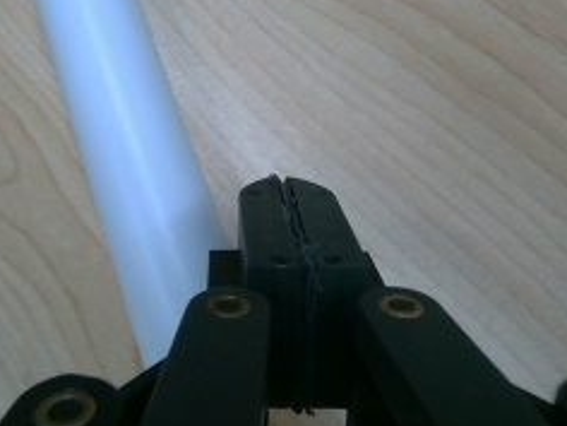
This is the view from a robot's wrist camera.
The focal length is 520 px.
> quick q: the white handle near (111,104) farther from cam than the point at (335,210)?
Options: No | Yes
Yes
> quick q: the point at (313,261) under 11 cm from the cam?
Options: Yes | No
Yes
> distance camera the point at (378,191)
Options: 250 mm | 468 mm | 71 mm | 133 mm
133 mm
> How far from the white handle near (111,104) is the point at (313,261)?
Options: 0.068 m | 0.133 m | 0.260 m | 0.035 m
0.068 m
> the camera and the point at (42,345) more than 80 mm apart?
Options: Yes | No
Yes
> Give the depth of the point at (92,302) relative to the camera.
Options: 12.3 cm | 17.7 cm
12.3 cm
